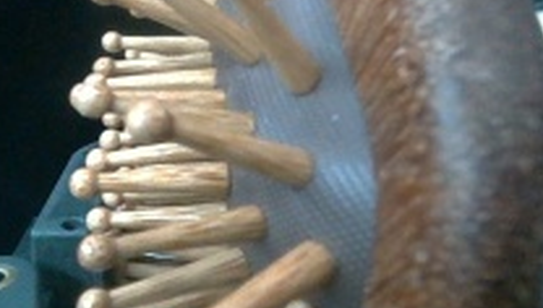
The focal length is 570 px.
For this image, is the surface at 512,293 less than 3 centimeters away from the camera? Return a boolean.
false
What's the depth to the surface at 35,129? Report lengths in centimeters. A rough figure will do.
roughly 112 centimeters
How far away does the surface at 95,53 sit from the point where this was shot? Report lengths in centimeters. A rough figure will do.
roughly 116 centimeters
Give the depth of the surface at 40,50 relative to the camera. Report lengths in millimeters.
roughly 1089 millimeters
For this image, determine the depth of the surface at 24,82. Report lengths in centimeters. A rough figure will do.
roughly 109 centimeters
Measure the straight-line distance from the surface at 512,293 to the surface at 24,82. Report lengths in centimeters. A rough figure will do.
roughly 117 centimeters
